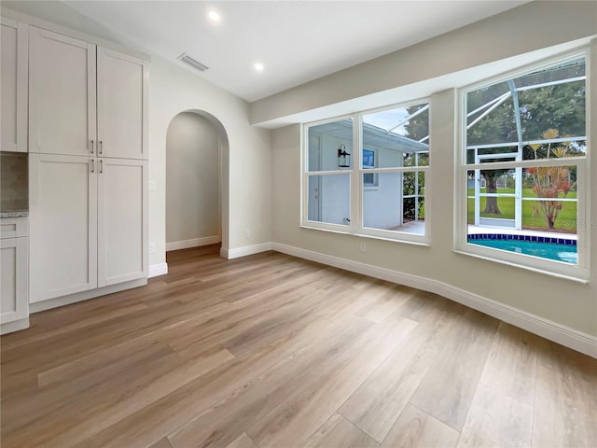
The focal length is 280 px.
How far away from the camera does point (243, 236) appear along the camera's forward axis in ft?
15.3

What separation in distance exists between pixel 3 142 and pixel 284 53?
2.79 metres

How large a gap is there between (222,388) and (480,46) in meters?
3.23

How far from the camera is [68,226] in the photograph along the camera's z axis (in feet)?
8.63

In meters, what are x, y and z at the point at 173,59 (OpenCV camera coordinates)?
(-1.65, -2.16, 3.63)

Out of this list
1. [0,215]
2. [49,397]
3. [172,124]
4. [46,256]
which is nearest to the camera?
[49,397]

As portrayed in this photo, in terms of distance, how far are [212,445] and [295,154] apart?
402cm

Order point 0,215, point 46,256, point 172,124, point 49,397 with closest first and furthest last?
point 49,397, point 0,215, point 46,256, point 172,124

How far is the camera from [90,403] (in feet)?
4.84

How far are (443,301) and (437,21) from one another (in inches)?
103

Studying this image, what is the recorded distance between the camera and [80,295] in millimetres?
2809

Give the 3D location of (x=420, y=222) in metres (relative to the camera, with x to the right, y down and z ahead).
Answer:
(1.46, -0.02, 3.32)

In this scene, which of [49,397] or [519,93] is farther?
[519,93]

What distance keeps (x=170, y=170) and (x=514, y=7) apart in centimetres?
509

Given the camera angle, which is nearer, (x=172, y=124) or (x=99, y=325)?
(x=99, y=325)

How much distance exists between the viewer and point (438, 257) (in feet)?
9.82

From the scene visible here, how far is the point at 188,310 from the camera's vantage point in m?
2.62

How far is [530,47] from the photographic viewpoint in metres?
2.08

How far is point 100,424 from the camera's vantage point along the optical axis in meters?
1.34

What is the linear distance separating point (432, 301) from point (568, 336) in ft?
3.26

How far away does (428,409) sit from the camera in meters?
1.45

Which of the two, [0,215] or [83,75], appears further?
[83,75]

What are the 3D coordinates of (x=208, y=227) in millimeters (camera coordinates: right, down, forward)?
(-1875, 68, 5758)
